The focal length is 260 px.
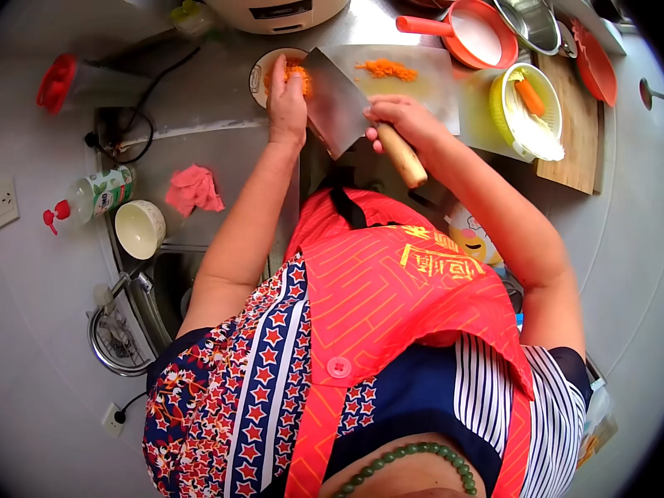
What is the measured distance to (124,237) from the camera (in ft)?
1.571

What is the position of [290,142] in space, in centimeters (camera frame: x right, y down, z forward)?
(-5.1, -13.5, 30.1)

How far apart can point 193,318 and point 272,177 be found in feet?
0.637

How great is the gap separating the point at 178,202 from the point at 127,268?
266 mm

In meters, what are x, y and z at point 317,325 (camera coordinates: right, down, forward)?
(-0.010, 0.055, 0.180)

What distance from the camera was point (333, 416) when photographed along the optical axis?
13.5 cm

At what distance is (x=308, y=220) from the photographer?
1.744ft

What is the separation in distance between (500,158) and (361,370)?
0.527 meters

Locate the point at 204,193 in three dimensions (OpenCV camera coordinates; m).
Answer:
(-0.264, -0.116, 0.476)

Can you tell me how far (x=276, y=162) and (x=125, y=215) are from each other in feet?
1.516

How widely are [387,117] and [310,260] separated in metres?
0.184

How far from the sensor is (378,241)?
0.251 m

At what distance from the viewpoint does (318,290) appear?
0.673 ft

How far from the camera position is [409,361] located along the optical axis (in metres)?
0.174

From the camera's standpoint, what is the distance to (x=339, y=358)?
16.2 centimetres

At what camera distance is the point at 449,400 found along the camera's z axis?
0.476 feet

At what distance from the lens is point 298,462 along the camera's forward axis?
0.356ft
